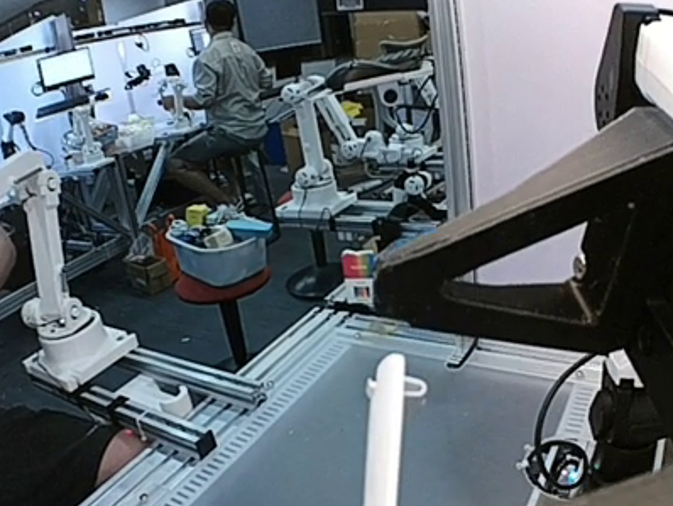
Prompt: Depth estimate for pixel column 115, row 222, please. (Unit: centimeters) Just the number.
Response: 347.8

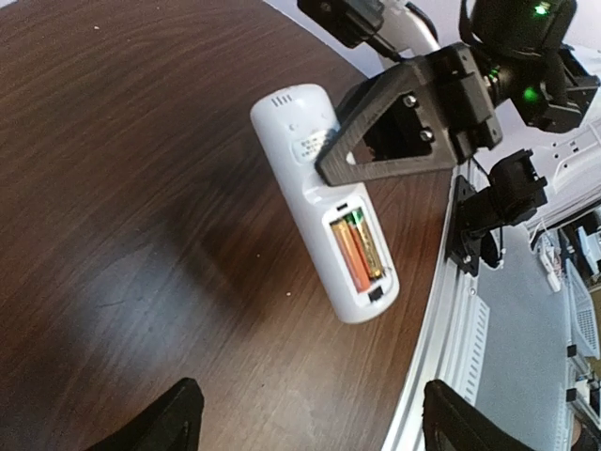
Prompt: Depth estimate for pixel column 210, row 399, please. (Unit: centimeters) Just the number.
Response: 20.2

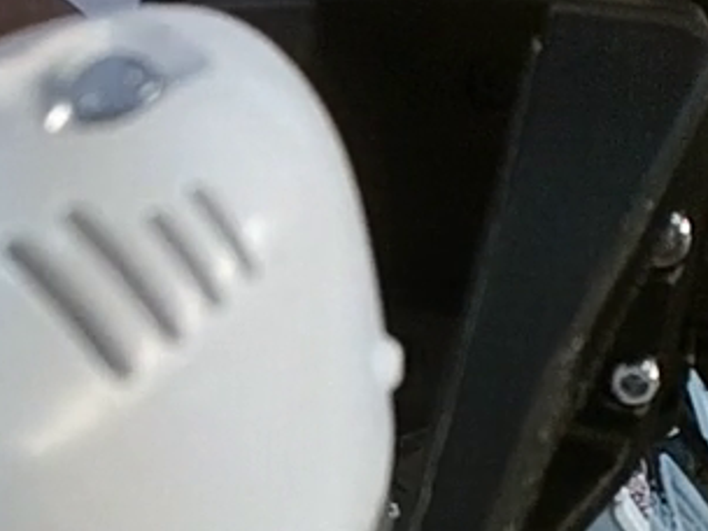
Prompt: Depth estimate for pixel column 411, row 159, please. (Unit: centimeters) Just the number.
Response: 10.0

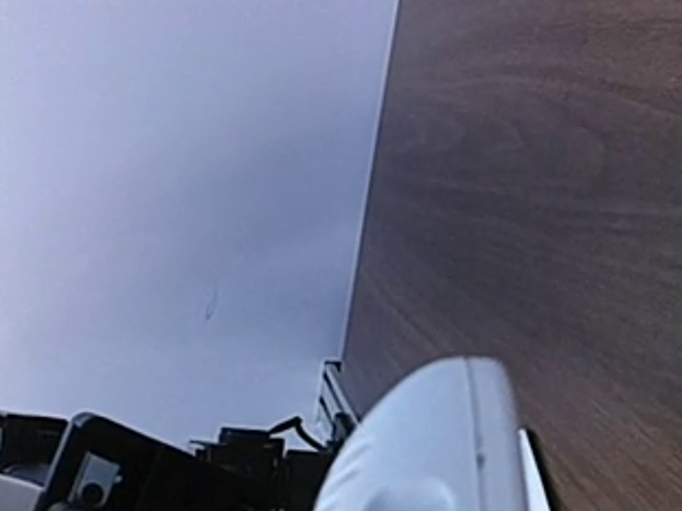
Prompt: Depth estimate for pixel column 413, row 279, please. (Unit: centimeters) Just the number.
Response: 57.5

